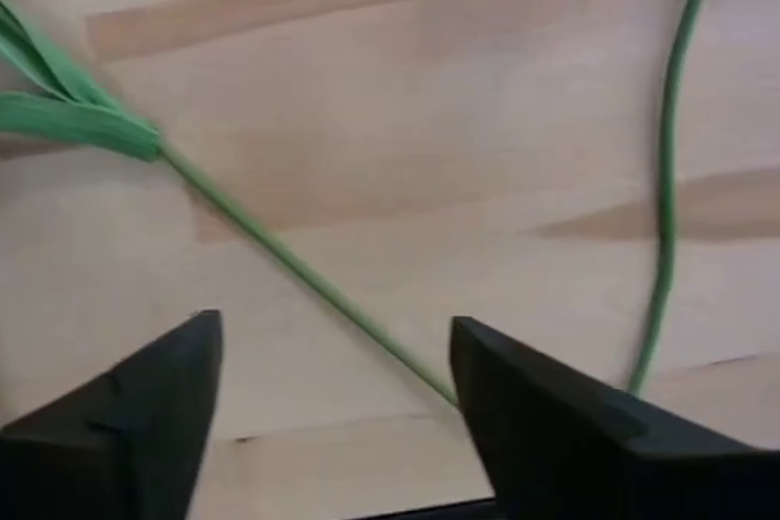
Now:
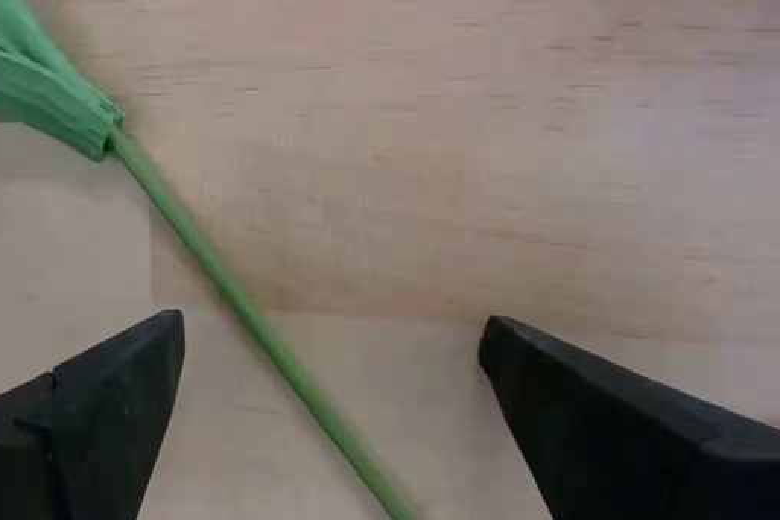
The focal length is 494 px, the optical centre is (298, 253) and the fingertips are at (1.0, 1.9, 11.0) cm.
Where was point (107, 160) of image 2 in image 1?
[157, 160]
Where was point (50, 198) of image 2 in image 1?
[108, 193]
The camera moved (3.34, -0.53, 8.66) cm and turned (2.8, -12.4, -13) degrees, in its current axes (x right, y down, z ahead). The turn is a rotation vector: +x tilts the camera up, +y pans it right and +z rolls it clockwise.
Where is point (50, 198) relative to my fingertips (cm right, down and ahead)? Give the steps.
In image 1: (108, 193)
Lens distortion: small
Without the rotation = (108, 193) rotated by (-2.8, 12.4, 13) degrees = (237, 193)
Disparity in x = 237 - 50 = 187 px
Pixels from centre = 237 - 298 = -61 px
Depth = (focal length * move right - pixels from centre * move ahead) / disparity = (494 * 3.34 - (-61) * 8.66) / 187 = (1649.96 - (-528.26)) / 187 = 2178.22 / 187 = 11.6 cm
Right of the camera = (x - centre x) * depth / focal length = (50 - 298) * 11.6 / 494 = -5.8 cm
Down from the camera = (y - centre y) * depth / focal length = (198 - 253) * 11.6 / 494 = -1.3 cm
From the fingertips = (right, down, depth) - fingertips = (-5.8, -1.3, 11.6) - (1.0, 1.9, 11.0) = (-6.8, -3.2, 0.6) cm
Between the fingers? no
